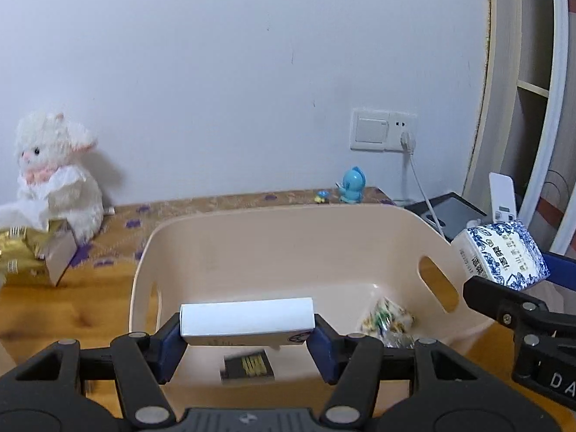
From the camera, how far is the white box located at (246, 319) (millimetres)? 130
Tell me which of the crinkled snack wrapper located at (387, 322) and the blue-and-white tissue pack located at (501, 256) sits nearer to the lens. blue-and-white tissue pack
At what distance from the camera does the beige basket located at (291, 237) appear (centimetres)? 35.9
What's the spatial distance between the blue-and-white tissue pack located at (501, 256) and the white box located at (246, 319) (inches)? 5.7
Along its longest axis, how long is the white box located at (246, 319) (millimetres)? 56
